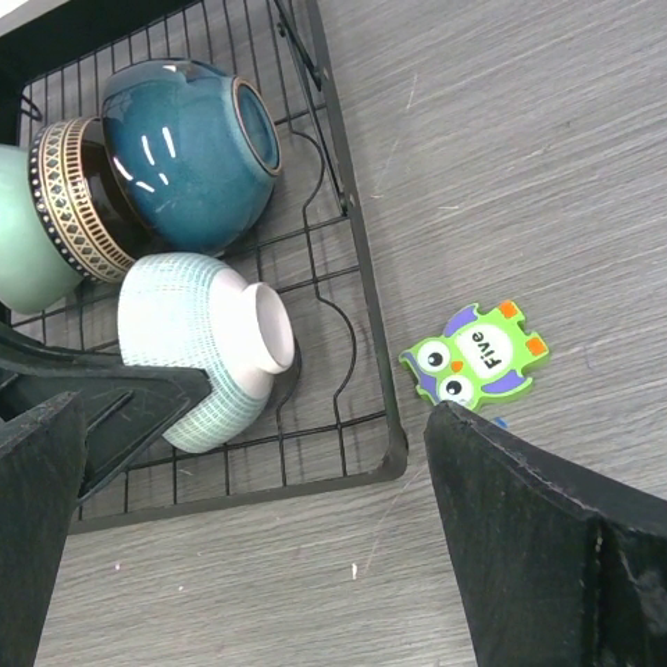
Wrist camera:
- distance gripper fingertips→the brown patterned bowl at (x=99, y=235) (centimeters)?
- The distance from the fingertips to the brown patterned bowl at (x=99, y=235) is 24.4 cm.
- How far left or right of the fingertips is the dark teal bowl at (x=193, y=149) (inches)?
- Relative to the jaws, the side-to-side position of the dark teal bowl at (x=193, y=149) is 1.4 in to the left.
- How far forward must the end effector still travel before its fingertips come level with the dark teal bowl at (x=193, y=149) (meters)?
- Projected onto the approach axis, the distance from the fingertips to the dark teal bowl at (x=193, y=149) comes to 0.204 m.
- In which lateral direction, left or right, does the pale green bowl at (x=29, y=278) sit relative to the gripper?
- In this image, the pale green bowl at (x=29, y=278) sits on the gripper's left.
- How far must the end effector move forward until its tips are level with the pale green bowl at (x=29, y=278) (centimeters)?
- The remaining forward travel before the fingers are even with the pale green bowl at (x=29, y=278) is 19.5 cm.
